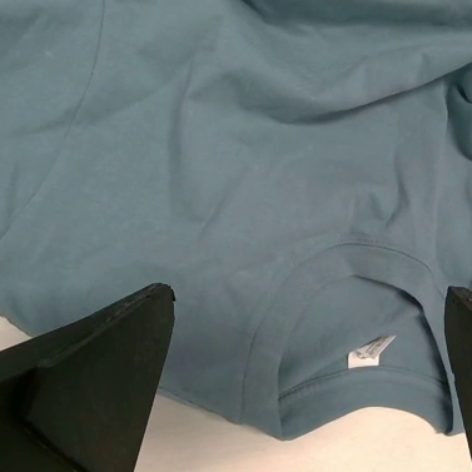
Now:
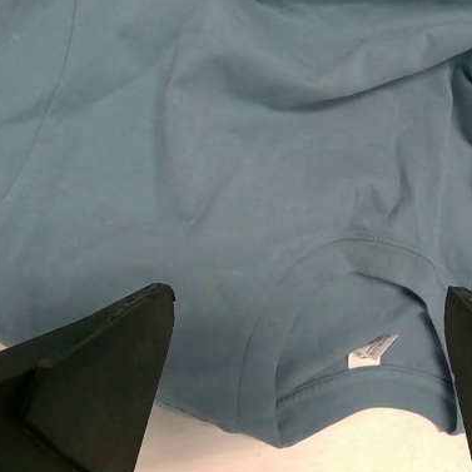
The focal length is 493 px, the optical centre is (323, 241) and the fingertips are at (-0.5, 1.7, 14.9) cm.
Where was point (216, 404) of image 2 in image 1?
[222, 396]
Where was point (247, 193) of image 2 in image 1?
[254, 198]
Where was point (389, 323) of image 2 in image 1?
[388, 324]
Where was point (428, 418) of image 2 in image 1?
[425, 419]
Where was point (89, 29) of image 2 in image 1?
[113, 47]
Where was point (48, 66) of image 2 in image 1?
[75, 80]
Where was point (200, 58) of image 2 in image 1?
[213, 73]
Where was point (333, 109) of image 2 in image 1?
[335, 122]
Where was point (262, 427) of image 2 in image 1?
[265, 419]
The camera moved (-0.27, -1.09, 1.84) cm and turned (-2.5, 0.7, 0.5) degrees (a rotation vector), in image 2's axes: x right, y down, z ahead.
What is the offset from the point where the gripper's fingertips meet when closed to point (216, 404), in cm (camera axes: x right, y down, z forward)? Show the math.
Same point in image 1: (222, 396)
Lens distortion: small
Corrected for the turn = (222, 396) rotated by (2.5, -0.7, -0.5) degrees = (218, 374)
Shift in y = 374 - 404 = -30 px
Pixels from centre = 374 - 241 = 133 px
Depth = (focal length * move down - pixels from centre * move ahead) / shift = (493 * (-1.09) - 133 * 1.84) / (-30) = (-537.37 - 244.72) / (-30) = -782.09 / (-30) = 26.1 cm
Right of the camera = (x - centre x) * depth / focal length = (216 - 323) * 26.1 / 493 = -5.7 cm
Down from the camera = (y - centre y) * depth / focal length = (404 - 241) * 26.1 / 493 = 8.6 cm
Offset = (right, down, depth) - fingertips = (-5.7, 8.6, 26.1) - (-0.5, 1.7, 14.9) = (-5.2, 6.9, 11.2) cm
Between the fingers? no
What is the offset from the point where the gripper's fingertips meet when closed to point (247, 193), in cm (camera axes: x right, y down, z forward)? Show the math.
Same point in image 1: (254, 198)
Lens distortion: small
Corrected for the turn = (254, 198) rotated by (2.5, -0.7, -0.5) degrees = (247, 177)
Shift in y = 177 - 193 = -16 px
Pixels from centre = 177 - 241 = -64 px
Depth = (focal length * move down - pixels from centre * move ahead) / shift = (493 * (-1.09) - (-64) * 1.84) / (-16) = (-537.37 - (-117.76)) / (-16) = -419.61 / (-16) = 26.2 cm
Right of the camera = (x - centre x) * depth / focal length = (247 - 323) * 26.2 / 493 = -4.0 cm
Down from the camera = (y - centre y) * depth / focal length = (193 - 241) * 26.2 / 493 = -2.6 cm
Offset = (right, down, depth) - fingertips = (-4.0, -2.6, 26.2) - (-0.5, 1.7, 14.9) = (-3.5, -4.3, 11.3) cm
Between the fingers? no
